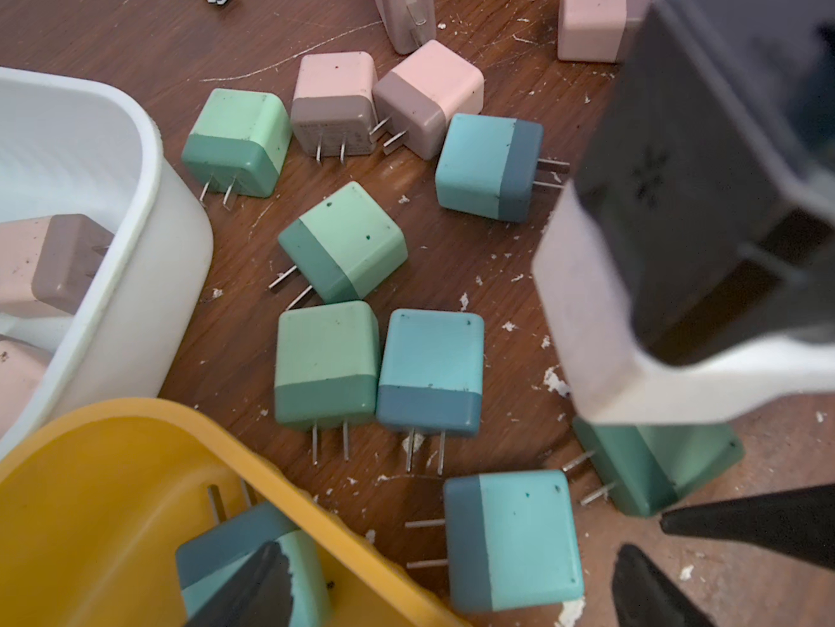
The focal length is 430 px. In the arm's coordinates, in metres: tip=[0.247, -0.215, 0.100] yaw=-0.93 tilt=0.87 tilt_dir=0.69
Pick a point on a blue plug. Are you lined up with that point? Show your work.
Blue plug: at (520, 539)
Going straight down, the gripper lands at: (453, 536)
Offset right in the picture ≈ 0.023 m
Offset up in the picture ≈ -0.001 m
Picture right, in the arm's axes = (cos(yaw), sin(yaw)) = (cos(-0.93), sin(-0.93)) = (0.598, -0.802)
Picture up, in the arm's axes = (-sin(yaw), cos(yaw)) = (0.802, 0.598)
Move = offset right · picture right + offset up · picture up = 0.023 · (0.598, -0.802) + (-0.001) · (0.802, 0.598) = (0.013, -0.019) m
Target = tip + move = (0.247, -0.215) + (0.013, -0.019) = (0.260, -0.234) m
Length of the move = √(0.013² + (-0.019)²) = 0.023 m
Lined up (within 0.02 m)? 0.023 ≥ 0.02, so no
